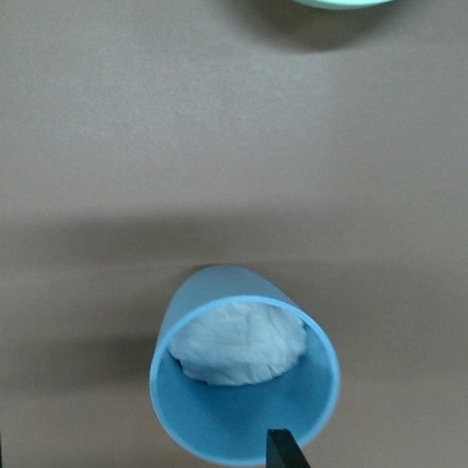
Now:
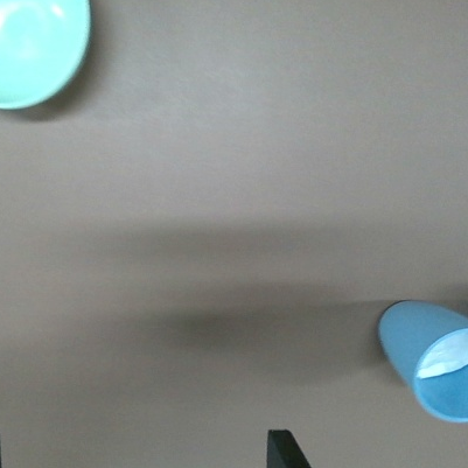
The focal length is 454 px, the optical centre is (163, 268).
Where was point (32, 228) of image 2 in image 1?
[303, 225]
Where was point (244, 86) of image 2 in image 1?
out of view
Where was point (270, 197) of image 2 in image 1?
out of view
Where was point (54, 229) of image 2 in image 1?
[338, 226]
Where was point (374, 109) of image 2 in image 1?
out of view
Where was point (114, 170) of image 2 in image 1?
[448, 129]
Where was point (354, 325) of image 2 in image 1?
out of view
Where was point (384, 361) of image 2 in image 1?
out of view
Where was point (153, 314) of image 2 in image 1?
out of view
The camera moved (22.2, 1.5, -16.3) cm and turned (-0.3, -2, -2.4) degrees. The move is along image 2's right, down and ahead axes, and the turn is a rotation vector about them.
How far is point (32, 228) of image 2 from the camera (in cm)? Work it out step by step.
In image 1: (303, 225)
Lens distortion: small
Corrected for the turn = (303, 225) rotated by (0.3, 2, 2.4) degrees = (322, 228)
Disparity in x = 322 − 32 = 290 px
Pixels from centre = 322 − 163 = 159 px
Depth = (focal length × move right − pixels from centre × move ahead) / disparity = (454 × 22.2 − 159 × (-16.3)) / 290 = (10078.8 − (-2591.7)) / 290 = 12670.5 / 290 = 43.7 cm
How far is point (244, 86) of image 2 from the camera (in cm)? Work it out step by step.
In image 1: out of view, so can't triangulate
Estimated depth ≈ 39.3 cm
